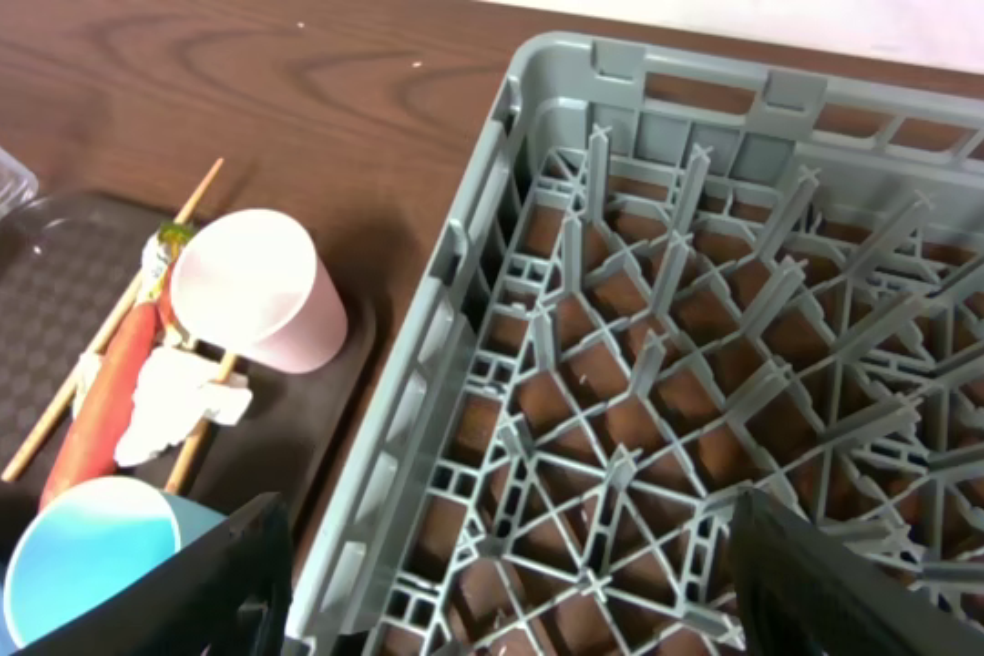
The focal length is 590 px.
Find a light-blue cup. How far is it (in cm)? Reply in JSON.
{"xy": [113, 525], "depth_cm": 28.3}
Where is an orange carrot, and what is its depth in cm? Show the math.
Position in the image: (86, 463)
Endpoints: (84, 400), (129, 420)
Size in the image = √((129 - 84)² + (420 - 400)²) = 49 px
Actual size ≈ 2.9 cm
Depth = focal length · actual size / size in the image = 590 · 2.9 / 49 = 34.9 cm
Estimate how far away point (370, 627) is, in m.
0.291
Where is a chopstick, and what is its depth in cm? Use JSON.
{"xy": [41, 430], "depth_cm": 35.7}
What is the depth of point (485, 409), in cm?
34.6
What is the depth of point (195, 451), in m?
0.346
